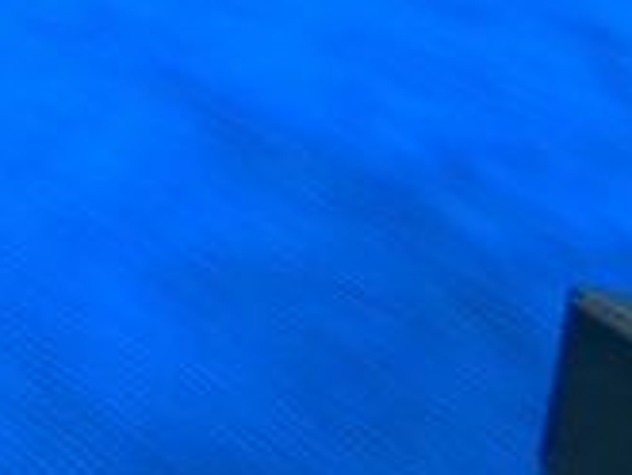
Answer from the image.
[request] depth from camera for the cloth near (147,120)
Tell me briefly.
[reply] Estimated at 18.6cm.
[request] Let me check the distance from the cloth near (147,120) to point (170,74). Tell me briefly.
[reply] Best guess: 1.6cm.
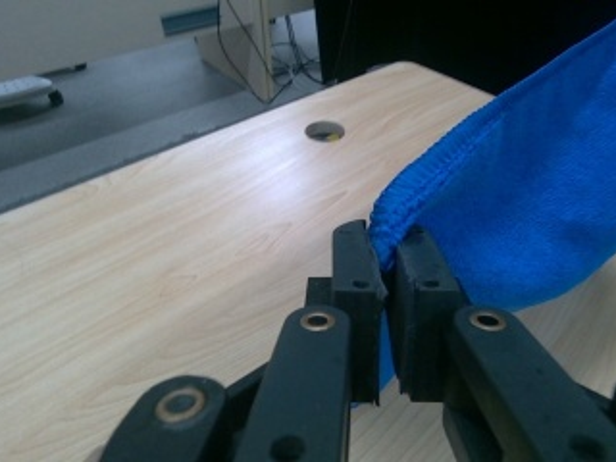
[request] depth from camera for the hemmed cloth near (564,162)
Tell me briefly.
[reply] Estimated at 16.7cm.
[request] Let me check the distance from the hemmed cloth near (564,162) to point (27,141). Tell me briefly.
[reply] Best guess: 180.8cm.
